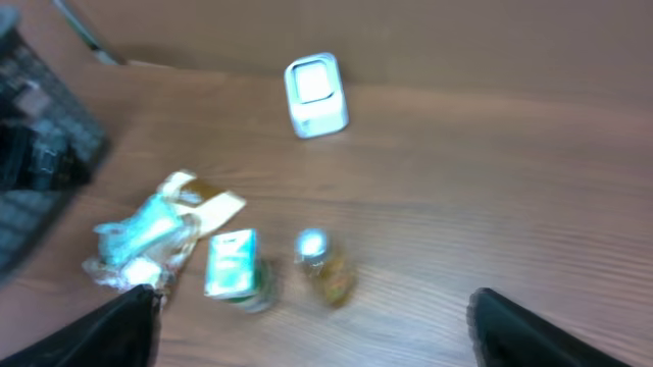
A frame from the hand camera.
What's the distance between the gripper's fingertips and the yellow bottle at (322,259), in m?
The fingertips are 0.247 m from the yellow bottle at (322,259).

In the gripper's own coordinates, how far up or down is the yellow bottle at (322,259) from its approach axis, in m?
The TCP, moving up or down in the gripper frame to center on the yellow bottle at (322,259), needs to go 0.141 m down.

